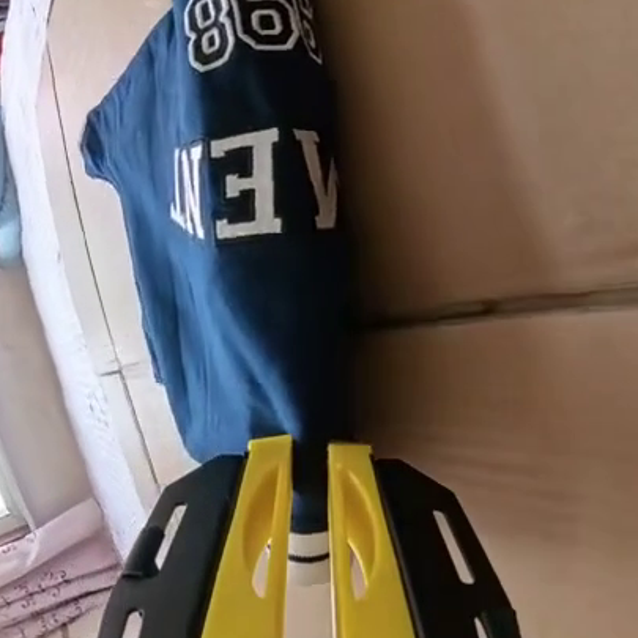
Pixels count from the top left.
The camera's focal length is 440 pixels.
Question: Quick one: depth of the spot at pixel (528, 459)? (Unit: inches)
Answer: 6.2 inches.

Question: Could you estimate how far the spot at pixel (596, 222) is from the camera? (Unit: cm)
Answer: 12.7 centimetres.

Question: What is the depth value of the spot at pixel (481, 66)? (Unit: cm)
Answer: 14.6 centimetres.

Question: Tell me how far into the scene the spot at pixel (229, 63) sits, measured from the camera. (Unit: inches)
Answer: 6.5 inches.

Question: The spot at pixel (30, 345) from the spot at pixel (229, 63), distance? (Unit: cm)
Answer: 247.2 centimetres.

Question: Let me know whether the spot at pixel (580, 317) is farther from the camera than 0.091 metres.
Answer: Yes.

